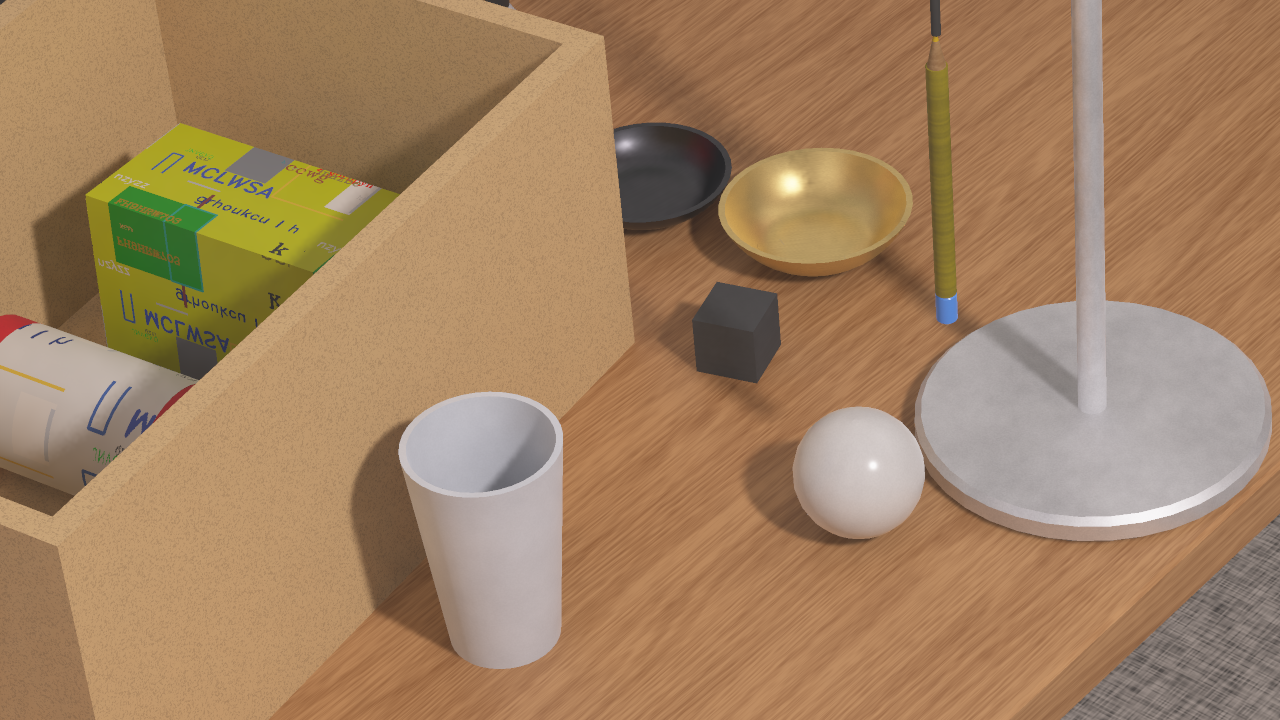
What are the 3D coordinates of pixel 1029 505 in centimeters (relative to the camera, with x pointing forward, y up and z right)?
(178.1, -6.2, 16.7)

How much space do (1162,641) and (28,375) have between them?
1.323 m

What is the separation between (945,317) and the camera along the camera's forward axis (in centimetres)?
169.5

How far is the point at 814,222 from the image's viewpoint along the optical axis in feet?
6.459

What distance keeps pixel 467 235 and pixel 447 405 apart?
8.0 cm

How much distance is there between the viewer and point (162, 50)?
196.0 centimetres

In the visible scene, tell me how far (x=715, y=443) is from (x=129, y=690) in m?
0.331

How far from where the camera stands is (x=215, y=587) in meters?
1.670

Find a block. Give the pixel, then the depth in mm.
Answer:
(736, 332), 1869 mm

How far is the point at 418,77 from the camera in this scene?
1.872 metres

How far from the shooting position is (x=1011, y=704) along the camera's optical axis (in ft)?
5.596

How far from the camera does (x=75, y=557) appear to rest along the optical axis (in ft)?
5.184

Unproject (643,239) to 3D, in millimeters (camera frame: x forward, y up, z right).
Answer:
(1976, 57, 2)

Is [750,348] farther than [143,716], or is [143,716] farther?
[750,348]

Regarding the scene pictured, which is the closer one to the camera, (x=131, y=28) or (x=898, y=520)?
(x=898, y=520)

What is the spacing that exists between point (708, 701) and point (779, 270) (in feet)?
0.916

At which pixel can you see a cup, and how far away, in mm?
[491, 521], 1685 mm

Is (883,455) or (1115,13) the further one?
(1115,13)

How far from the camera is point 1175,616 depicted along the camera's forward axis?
298.3cm
